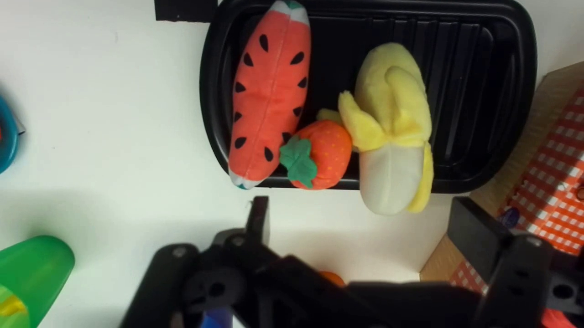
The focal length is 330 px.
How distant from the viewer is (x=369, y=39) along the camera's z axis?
0.270 metres

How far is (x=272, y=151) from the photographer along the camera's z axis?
24.6 cm

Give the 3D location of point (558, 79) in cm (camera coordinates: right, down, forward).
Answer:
(20.8, -6.7, 26.2)

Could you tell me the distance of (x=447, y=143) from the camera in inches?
11.85

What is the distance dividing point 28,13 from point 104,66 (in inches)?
2.65

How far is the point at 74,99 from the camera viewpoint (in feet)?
0.965

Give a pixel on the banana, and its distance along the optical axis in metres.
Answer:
(395, 104), 0.222 metres

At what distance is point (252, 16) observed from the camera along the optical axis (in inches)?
10.13

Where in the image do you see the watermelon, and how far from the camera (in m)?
(271, 91), 0.236 m

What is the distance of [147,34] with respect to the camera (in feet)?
0.904

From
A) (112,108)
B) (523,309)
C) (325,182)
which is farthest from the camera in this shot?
(112,108)

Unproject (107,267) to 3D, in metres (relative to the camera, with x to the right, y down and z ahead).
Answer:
(-0.195, 0.108, 0.353)

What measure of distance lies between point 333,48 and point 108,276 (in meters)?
0.326

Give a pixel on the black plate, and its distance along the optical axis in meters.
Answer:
[462, 72], 0.279 meters

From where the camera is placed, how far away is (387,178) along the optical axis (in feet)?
0.770

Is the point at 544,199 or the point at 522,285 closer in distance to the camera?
the point at 522,285

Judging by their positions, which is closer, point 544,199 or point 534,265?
point 534,265

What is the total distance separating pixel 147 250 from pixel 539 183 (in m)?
0.350

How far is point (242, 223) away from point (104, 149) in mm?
146

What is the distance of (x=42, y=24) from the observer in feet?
0.898
